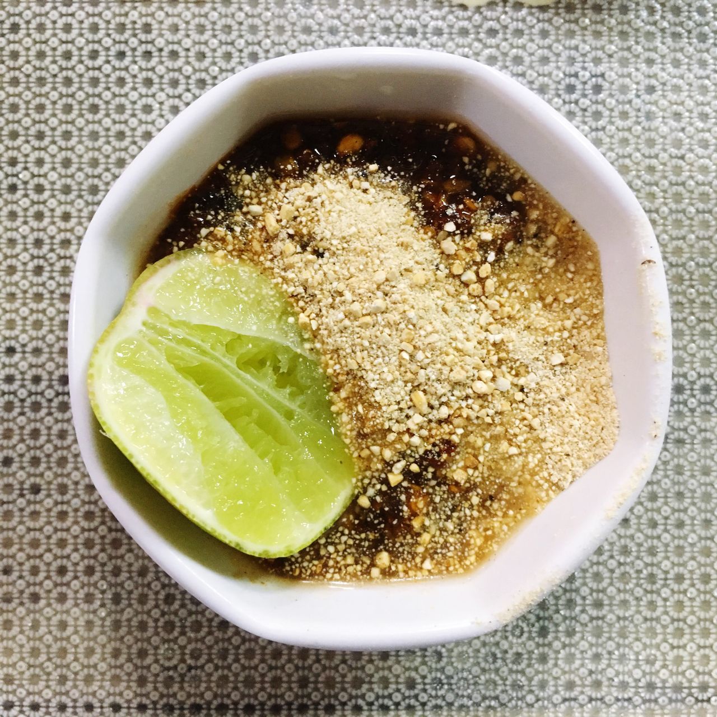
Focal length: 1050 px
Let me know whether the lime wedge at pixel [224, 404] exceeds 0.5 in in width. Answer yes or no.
Yes
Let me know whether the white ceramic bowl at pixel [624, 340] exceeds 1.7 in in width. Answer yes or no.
Yes
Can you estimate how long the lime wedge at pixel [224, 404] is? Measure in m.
0.048 m
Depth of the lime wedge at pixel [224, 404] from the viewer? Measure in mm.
160 mm
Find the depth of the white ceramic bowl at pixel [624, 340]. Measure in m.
0.165 m
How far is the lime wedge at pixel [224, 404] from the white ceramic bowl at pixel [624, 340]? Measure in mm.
63 mm
